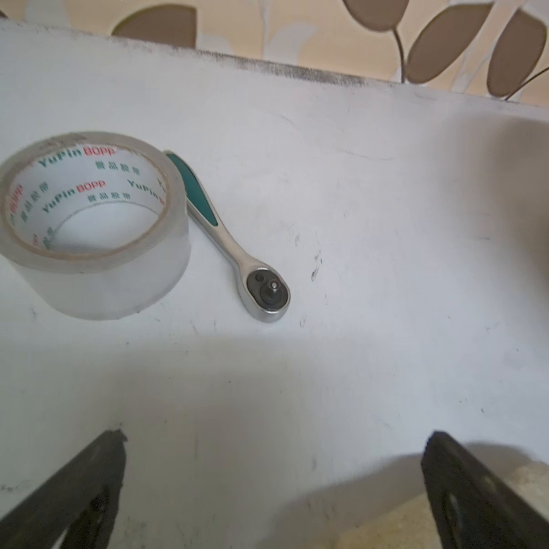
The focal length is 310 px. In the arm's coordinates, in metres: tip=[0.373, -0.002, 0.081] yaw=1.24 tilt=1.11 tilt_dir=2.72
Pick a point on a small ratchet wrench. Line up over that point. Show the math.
Small ratchet wrench: pixel (263, 290)
Spot straight below the gripper: (252, 468)
Gap right in the image ≈ 0.001 m
Gap up in the image ≈ 0.083 m
Image right, in the arm's axes = (cos(yaw), sin(yaw)) = (cos(1.24), sin(1.24)) = (0.325, 0.946)
Image up, in the arm's axes = (-sin(yaw), cos(yaw)) = (-0.946, 0.325)
Move = gap right × image right + gap up × image up = 0.001 × (0.325, 0.946) + 0.083 × (-0.946, 0.325) = (-0.078, 0.028) m
New position = tip + move = (0.373, -0.002) + (-0.078, 0.028) = (0.295, 0.026) m
Distance to move = √((-0.078)² + 0.028²) = 0.083 m
Lined up before the move (within 0.02 m)? 0.083 ≥ 0.02, so no
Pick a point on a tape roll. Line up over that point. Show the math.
Tape roll: pixel (83, 202)
Spot straight below the gripper: (252, 468)
Gap right in the image ≈ -0.121 m
Gap up in the image ≈ 0.142 m
Image right, in the arm's axes = (cos(yaw), sin(yaw)) = (cos(1.24), sin(1.24)) = (0.325, 0.946)
Image up, in the arm's axes = (-sin(yaw), cos(yaw)) = (-0.946, 0.325)
Move = gap right × image right + gap up × image up = -0.121 × (0.325, 0.946) + 0.142 × (-0.946, 0.325) = (-0.174, -0.068) m
New position = tip + move = (0.373, -0.002) + (-0.174, -0.068) = (0.199, -0.070) m
Distance to move = √((-0.174)² + (-0.068)²) = 0.187 m
Lined up before the move (within 0.02 m)? 0.187 ≥ 0.02, so no
